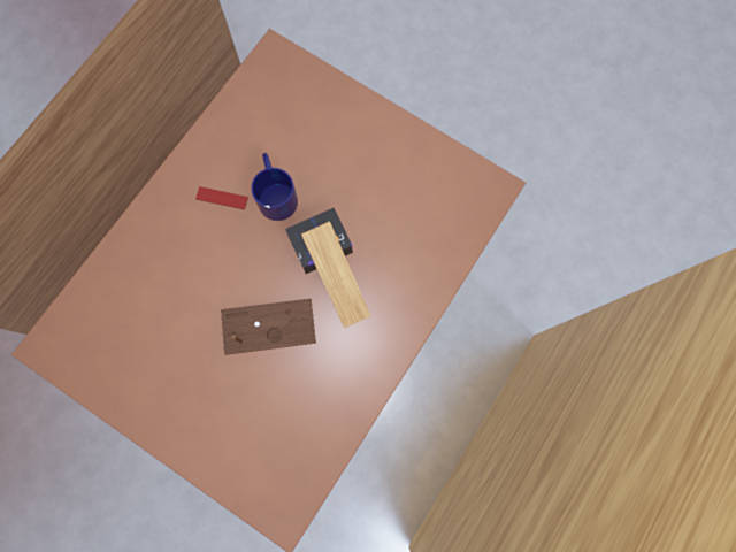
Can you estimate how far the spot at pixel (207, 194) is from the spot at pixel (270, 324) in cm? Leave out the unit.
26.4
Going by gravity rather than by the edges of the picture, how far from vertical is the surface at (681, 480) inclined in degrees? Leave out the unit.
0
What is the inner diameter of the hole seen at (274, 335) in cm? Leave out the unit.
2.6
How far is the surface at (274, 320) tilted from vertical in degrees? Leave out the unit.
90
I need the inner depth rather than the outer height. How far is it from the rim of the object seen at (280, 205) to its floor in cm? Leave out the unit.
6.7
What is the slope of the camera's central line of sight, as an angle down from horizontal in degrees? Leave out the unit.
77
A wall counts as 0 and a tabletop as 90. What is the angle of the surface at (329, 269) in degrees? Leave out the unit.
66
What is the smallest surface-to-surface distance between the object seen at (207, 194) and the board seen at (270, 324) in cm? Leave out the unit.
17.5
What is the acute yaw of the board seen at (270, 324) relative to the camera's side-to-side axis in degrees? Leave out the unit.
7
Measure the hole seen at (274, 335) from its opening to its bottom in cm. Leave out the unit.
0.8
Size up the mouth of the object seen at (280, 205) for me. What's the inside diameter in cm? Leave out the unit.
6.6
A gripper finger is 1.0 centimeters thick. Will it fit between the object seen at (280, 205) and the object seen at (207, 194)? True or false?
true
